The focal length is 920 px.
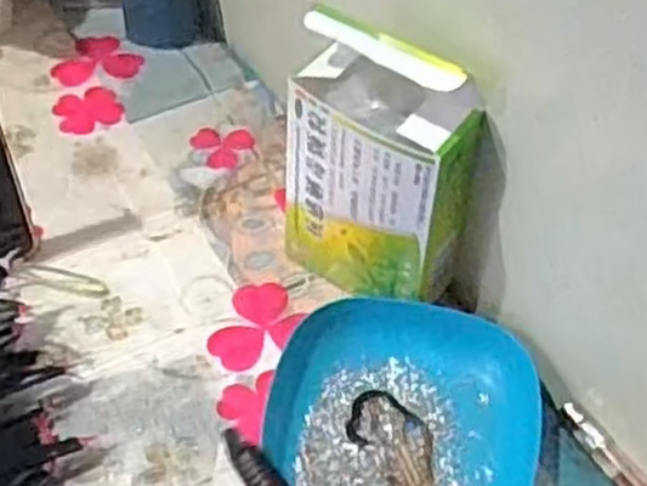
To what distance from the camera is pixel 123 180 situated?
0.609m

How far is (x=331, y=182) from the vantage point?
49.4 centimetres

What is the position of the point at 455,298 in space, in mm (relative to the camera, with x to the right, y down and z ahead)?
(80, 33, 554)

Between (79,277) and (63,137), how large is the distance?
12.7 cm

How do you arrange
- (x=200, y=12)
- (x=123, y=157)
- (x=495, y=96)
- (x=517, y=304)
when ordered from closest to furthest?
(x=495, y=96) → (x=517, y=304) → (x=123, y=157) → (x=200, y=12)

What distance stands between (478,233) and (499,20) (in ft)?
0.401

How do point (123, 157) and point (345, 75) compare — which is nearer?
point (345, 75)

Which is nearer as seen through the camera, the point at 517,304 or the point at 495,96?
the point at 495,96

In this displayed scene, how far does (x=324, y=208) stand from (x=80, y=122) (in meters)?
0.220

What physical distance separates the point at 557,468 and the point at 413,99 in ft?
0.681

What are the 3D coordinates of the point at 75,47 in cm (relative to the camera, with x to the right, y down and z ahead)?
(-18.4, -14.5, 69.7)

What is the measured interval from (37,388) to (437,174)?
24.1 cm

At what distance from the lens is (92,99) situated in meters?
0.656

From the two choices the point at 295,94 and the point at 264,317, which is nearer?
the point at 295,94

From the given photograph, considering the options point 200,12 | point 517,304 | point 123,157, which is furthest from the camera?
point 200,12

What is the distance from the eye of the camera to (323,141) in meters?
0.476

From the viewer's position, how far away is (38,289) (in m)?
0.542

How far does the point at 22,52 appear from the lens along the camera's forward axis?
68.9cm

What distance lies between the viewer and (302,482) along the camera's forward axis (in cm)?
46.8

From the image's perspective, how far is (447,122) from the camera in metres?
0.460

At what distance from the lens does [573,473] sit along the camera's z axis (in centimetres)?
48.0

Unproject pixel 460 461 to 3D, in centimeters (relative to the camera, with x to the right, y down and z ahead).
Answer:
(7.2, 11.4, 47.9)

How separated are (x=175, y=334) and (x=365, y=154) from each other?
15.7 cm
